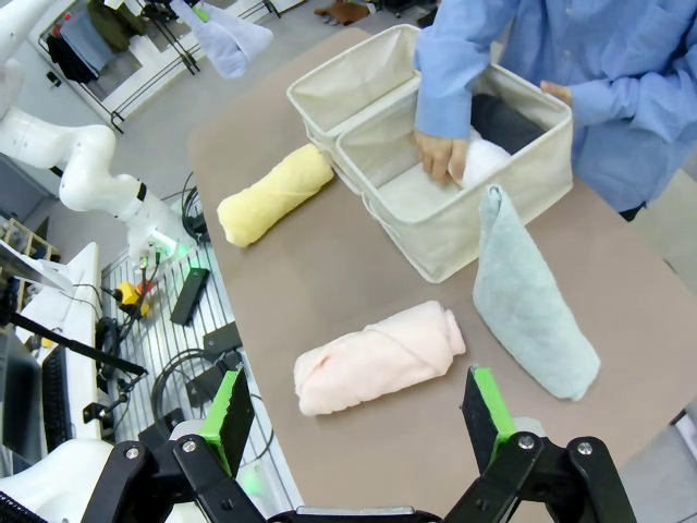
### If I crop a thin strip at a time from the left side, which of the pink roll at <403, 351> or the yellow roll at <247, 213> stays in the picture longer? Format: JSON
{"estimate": "the pink roll"}

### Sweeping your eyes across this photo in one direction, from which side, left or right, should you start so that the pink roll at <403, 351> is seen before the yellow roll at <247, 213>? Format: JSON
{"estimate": "right"}

